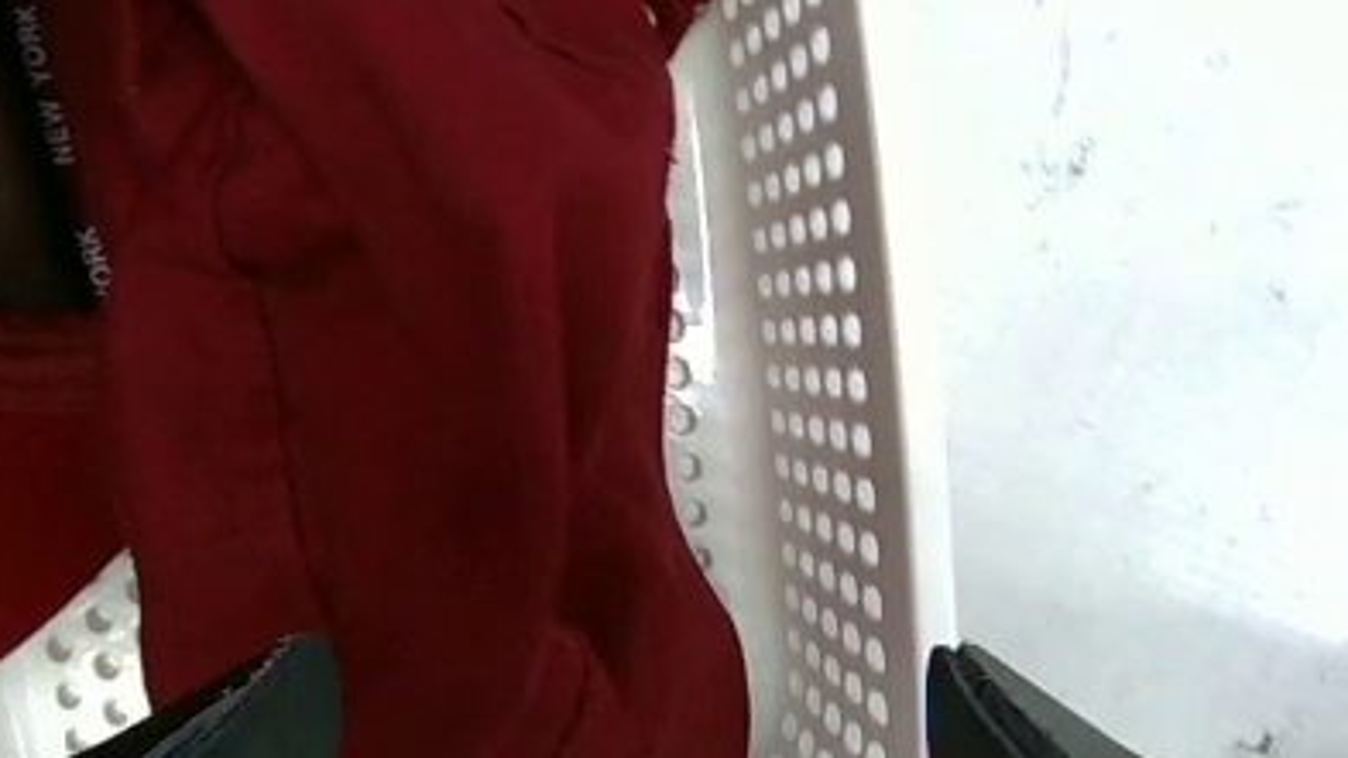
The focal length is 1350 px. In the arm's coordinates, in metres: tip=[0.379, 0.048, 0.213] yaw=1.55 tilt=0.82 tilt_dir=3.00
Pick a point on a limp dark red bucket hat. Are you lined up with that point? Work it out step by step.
Limp dark red bucket hat: pixel (416, 289)
Going straight down, the gripper lands at: (597, 575)
Error right in the picture ≈ -0.027 m
Error up in the picture ≈ 0.045 m
Picture right, in the arm's axes = (cos(yaw), sin(yaw)) = (cos(1.55), sin(1.55)) = (0.021, 1.000)
Picture up, in the arm's axes = (-sin(yaw), cos(yaw)) = (-1.000, 0.021)
Move = error right * picture right + error up * picture up = -0.027 * (0.021, 1.000) + 0.045 * (-1.000, 0.021) = (-0.046, -0.026) m
Target = tip + move = (0.379, 0.048) + (-0.046, -0.026) = (0.333, 0.022) m
Length of the move = sqrt((-0.046)^2 + (-0.026)^2) = 0.053 m
Lined up (within 0.02 m)? 0.053 >= 0.02, so no
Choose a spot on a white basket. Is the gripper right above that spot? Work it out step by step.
White basket: pixel (835, 358)
Going straight down, the gripper lands at: (597, 575)
Error right in the picture ≈ 0.054 m
Error up in the picture ≈ 0.040 m
Picture right, in the arm's axes = (cos(yaw), sin(yaw)) = (cos(1.55), sin(1.55)) = (0.021, 1.000)
Picture up, in the arm's axes = (-sin(yaw), cos(yaw)) = (-1.000, 0.021)
Move = error right * picture right + error up * picture up = 0.054 * (0.021, 1.000) + 0.040 * (-1.000, 0.021) = (-0.039, 0.055) m
Target = tip + move = (0.379, 0.048) + (-0.039, 0.055) = (0.340, 0.103) m
Length of the move = sqrt((-0.039)^2 + 0.055^2) = 0.067 m
Lined up (within 0.02 m)? 0.067 >= 0.02, so no
